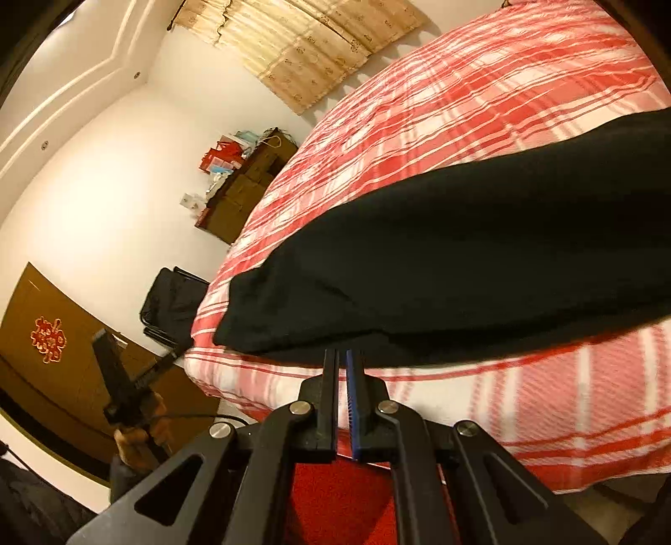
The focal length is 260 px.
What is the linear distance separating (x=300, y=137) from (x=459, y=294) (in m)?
2.687

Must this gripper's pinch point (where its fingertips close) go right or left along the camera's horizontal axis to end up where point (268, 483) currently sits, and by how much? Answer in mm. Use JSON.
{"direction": "left", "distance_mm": 18}

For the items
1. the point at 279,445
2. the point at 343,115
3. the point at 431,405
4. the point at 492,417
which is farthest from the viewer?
the point at 343,115

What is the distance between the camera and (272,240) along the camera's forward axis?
48.9 cm

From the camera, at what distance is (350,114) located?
0.728 meters

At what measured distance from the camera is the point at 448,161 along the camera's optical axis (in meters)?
0.221

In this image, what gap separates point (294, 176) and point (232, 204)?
4.421 ft

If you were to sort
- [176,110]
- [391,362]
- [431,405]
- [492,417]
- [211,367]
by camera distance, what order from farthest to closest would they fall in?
[176,110]
[211,367]
[391,362]
[431,405]
[492,417]

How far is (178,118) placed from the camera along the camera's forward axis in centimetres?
194.9

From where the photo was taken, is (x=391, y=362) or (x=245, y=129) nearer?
(x=391, y=362)

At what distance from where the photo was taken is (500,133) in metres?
0.179

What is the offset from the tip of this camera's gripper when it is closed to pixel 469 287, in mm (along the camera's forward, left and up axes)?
(11, -77, 37)

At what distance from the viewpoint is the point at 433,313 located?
0.497 feet

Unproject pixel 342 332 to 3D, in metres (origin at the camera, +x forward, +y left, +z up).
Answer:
(0.207, -0.003, -0.036)

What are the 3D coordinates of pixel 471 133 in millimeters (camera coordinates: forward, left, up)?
(214, -142, 167)

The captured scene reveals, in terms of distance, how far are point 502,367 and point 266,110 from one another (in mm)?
2784

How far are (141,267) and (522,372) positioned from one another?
2.262 m

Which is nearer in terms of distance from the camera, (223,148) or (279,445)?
(279,445)

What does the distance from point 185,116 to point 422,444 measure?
10.692 feet

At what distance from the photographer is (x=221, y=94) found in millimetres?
1896

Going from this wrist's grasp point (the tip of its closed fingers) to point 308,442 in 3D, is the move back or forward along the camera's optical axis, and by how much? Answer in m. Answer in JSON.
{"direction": "back", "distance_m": 0.060}

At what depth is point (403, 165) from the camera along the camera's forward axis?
0.281 m

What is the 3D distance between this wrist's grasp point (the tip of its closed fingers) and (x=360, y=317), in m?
0.073

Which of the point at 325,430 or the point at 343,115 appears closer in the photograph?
the point at 325,430

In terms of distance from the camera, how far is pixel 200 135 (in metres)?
2.122

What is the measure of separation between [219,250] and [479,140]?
2.299 meters

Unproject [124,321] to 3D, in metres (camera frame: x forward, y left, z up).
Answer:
(1.427, 1.618, -0.248)
